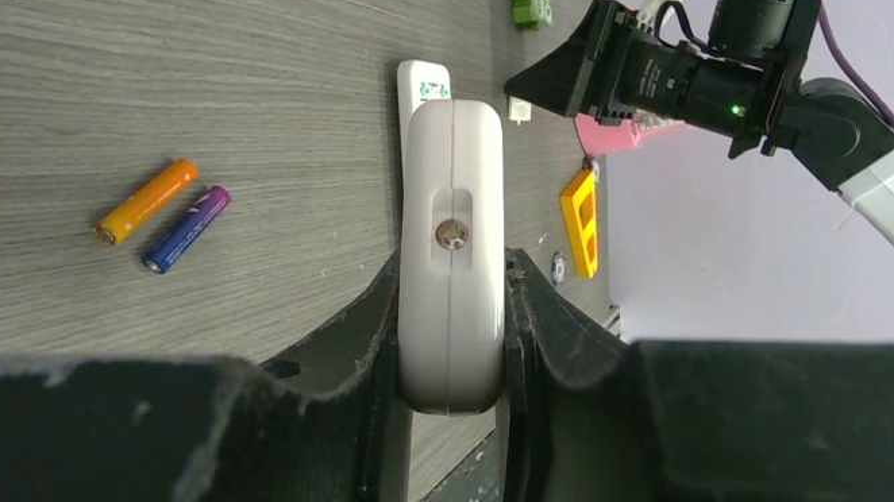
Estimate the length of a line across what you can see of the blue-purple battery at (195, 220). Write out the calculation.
Physical size ≈ 4.3 cm
Opposite edges: (151, 268), (224, 190)
Size in the image = √((224 − 151)² + (268 − 190)²) = 107 px
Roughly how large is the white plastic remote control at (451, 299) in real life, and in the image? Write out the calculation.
Physical size ≈ 5.3 cm
Opposite edges: (451, 100), (451, 413)
Size in the image = 413 − 100 = 313 px
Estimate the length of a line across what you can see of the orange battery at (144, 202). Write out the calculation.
Physical size ≈ 4.3 cm
Opposite edges: (103, 238), (191, 163)
Size in the image = √((191 − 103)² + (238 − 163)²) = 116 px
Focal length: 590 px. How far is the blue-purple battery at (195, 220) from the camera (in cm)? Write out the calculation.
Depth = focal length × physical size / size in the image = 590 × 4.3 / 107 = 23.7 cm
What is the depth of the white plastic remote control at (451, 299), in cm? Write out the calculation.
Depth = focal length × physical size / size in the image = 590 × 5.3 / 313 = 10.0 cm
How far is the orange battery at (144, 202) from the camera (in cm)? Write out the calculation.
Depth = focal length × physical size / size in the image = 590 × 4.3 / 116 = 21.9 cm
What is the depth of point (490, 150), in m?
0.10
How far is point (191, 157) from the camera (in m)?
0.25
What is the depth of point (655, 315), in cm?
89.9
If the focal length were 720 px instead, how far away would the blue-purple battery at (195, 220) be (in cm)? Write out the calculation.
Depth = focal length × physical size / size in the image = 720 × 4.3 / 107 = 28.9 cm
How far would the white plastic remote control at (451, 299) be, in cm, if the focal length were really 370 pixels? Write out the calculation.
Depth = focal length × physical size / size in the image = 370 × 5.3 / 313 = 6.3 cm
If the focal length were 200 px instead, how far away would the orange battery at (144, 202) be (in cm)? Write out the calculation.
Depth = focal length × physical size / size in the image = 200 × 4.3 / 116 = 7.4 cm
